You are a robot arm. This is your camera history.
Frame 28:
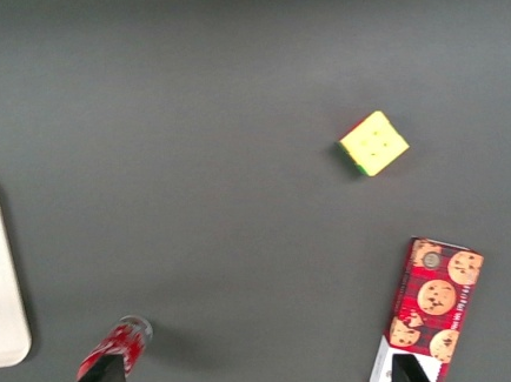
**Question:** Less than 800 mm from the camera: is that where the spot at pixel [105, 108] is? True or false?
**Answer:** true

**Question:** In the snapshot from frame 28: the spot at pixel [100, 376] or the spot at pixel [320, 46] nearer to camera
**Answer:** spot at pixel [100, 376]

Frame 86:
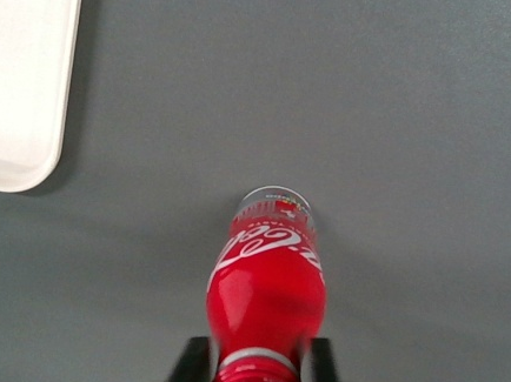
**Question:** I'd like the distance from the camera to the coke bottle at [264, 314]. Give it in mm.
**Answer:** 158

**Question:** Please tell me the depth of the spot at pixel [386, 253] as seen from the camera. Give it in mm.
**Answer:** 301

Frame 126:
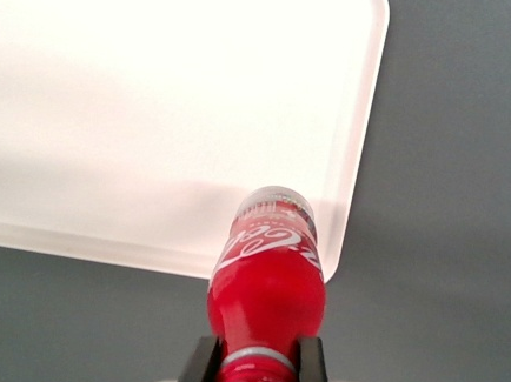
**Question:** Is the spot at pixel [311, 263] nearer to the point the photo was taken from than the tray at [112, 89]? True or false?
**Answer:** true

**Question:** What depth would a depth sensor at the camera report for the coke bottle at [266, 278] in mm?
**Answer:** 175

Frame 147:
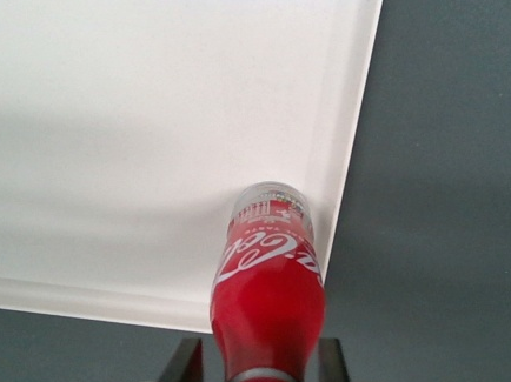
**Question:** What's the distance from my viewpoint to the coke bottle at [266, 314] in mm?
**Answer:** 168

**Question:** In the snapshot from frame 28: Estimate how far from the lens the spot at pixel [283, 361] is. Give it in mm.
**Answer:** 625

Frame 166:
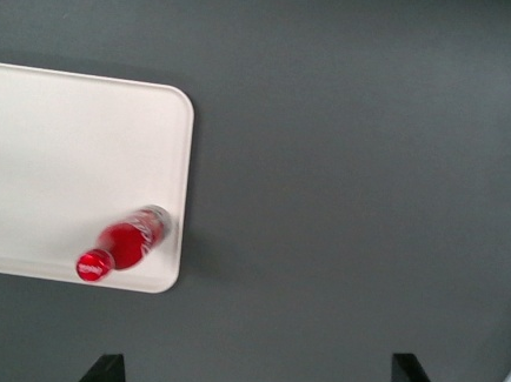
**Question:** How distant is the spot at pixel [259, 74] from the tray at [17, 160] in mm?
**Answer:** 326

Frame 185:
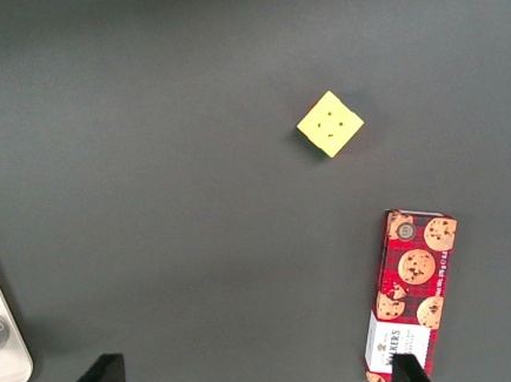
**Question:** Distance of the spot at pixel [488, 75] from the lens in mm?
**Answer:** 563

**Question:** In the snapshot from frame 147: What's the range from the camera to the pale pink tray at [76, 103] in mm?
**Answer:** 285

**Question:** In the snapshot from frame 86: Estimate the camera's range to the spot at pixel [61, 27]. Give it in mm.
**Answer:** 274

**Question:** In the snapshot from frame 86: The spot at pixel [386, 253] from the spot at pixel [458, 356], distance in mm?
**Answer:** 100

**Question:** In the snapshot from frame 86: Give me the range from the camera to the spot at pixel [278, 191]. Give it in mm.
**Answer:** 285

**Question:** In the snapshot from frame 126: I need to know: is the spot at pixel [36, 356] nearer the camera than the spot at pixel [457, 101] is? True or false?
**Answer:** false

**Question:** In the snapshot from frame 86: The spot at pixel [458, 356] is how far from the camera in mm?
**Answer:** 318

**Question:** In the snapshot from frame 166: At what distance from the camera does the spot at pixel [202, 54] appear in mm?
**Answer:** 563

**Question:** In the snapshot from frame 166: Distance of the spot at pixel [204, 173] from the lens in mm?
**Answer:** 584

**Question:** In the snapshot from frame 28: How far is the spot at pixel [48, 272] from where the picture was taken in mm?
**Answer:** 627

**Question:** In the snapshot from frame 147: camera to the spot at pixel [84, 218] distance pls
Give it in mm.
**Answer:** 308

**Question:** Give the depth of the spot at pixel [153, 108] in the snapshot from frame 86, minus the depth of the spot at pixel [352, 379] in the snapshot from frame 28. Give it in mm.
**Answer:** -338

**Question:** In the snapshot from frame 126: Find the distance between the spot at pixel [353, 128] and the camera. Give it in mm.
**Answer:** 372

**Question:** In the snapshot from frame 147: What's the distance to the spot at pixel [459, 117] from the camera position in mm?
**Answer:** 283

